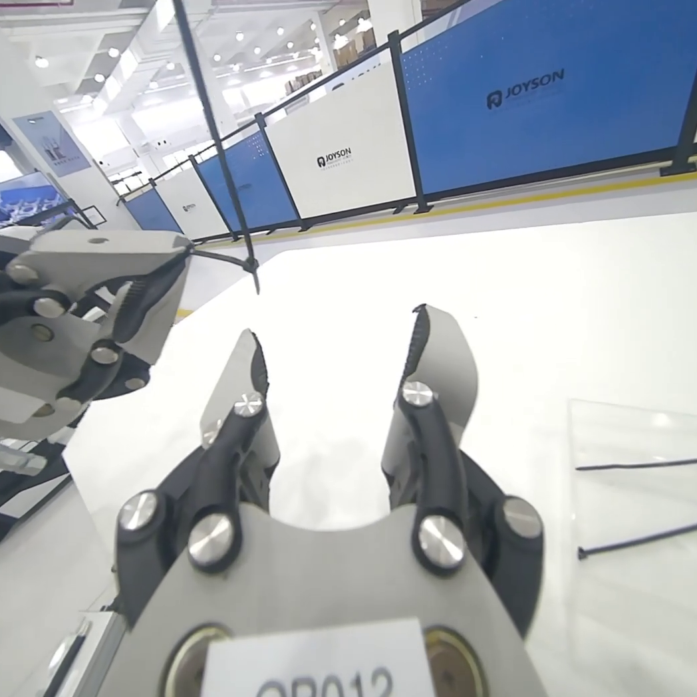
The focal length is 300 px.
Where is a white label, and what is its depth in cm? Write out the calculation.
Location: (377, 662)
Opposite edges: (206, 660), (426, 660)
Span in the image = 426 − 206 = 220 px
Real span ≈ 3.3 cm
Distance from the camera = focal length × real span / span in the image = 300 × 3.3 / 220 = 4.5 cm
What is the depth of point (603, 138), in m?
1.23
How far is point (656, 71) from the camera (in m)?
1.04
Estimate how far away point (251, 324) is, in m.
0.48
